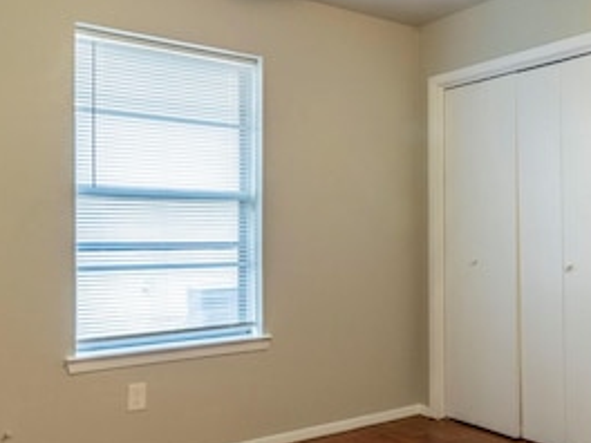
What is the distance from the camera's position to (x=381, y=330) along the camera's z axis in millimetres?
3933

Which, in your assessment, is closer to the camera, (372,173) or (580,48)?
(580,48)

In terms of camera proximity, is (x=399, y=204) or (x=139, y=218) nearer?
(x=139, y=218)

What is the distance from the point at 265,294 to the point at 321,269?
1.18 feet

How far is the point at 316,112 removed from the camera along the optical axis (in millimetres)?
3766

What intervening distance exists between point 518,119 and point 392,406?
1866 millimetres

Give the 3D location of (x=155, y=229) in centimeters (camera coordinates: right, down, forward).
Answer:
(-64, 5, 340)

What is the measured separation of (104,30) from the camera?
327 centimetres

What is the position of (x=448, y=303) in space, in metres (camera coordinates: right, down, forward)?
(0.94, 0.50, 3.92)

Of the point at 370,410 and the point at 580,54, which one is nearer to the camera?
the point at 580,54

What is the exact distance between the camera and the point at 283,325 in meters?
3.65

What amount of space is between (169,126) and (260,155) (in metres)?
0.47

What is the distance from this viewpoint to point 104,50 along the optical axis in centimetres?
332

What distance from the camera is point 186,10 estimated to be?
344 cm

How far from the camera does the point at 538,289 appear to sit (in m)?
3.31

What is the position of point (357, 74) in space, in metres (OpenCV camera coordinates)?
(0.38, -0.85, 3.90)

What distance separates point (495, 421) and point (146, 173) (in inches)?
89.8

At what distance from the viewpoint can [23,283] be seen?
3.09 meters

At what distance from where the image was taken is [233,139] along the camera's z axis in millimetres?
3614

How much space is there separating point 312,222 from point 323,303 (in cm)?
46

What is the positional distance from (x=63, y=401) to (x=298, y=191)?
1511 millimetres
